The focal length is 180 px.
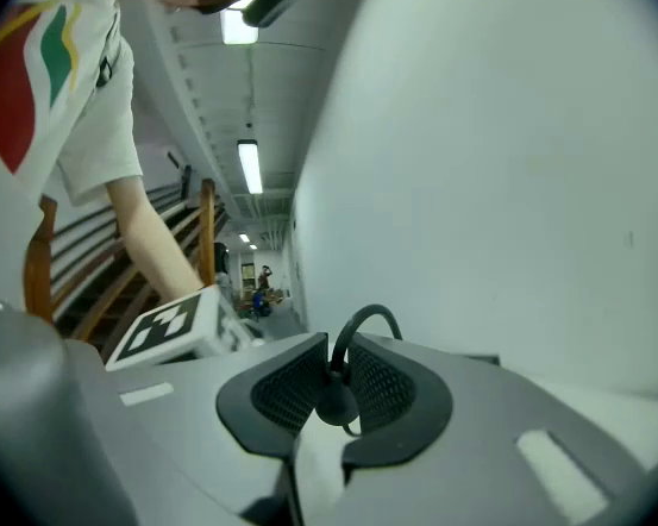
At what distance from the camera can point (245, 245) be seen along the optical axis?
4429mm

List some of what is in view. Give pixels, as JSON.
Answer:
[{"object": "pale wall", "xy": [525, 160]}, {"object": "black plug", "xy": [336, 405]}, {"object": "cord", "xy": [344, 338]}]

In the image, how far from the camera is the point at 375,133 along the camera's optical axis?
1.818 feet

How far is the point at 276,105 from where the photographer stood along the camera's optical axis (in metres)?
1.351

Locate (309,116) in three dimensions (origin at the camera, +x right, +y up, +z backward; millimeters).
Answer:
(-197, 1383, -1379)

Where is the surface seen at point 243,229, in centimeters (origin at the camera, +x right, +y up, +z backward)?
(-208.7, 79.7, -409.1)

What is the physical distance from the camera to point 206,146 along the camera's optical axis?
157.6 cm

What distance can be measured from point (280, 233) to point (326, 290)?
3.297 metres

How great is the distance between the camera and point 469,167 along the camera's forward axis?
0.277 m

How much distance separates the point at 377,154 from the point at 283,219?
360.0 centimetres

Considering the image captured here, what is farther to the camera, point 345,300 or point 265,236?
point 265,236

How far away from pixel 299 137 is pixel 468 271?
230.4 centimetres

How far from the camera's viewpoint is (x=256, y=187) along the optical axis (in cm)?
235.7

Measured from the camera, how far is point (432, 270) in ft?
1.412

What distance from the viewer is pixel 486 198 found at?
0.261 meters

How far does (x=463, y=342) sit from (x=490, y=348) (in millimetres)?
72

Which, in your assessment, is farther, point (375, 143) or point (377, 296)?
point (377, 296)

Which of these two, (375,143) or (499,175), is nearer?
(499,175)
